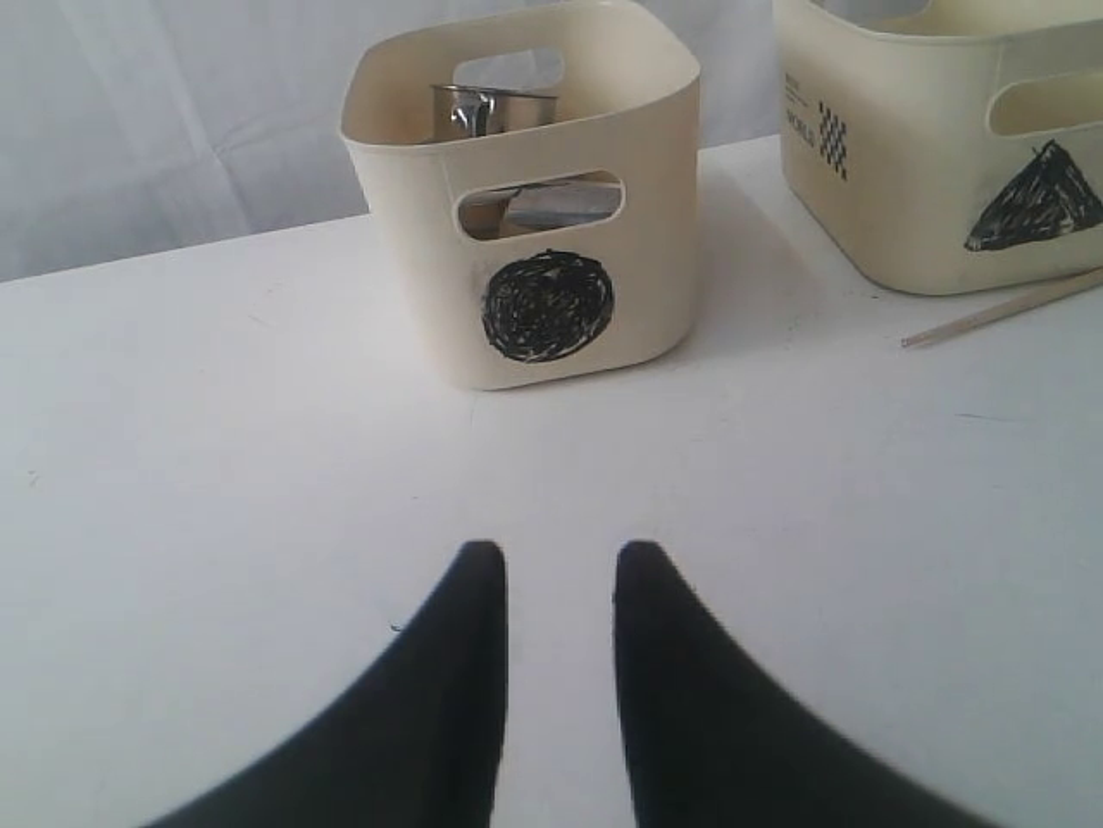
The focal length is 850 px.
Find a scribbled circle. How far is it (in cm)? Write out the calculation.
Pixel: (548, 301)
Edges: (484, 329), (611, 284)
Span in pixels = √((611 - 484)² + (329 - 284)²) = 135 px
Real span ≈ 6.9 cm
Distance = focal length × real span / span in pixels = 850 × 6.9 / 135 = 43.4 cm
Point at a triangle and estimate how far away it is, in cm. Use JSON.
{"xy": [1046, 202], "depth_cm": 44.3}
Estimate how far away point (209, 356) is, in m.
0.556
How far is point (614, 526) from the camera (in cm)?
37.5
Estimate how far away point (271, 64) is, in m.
0.691
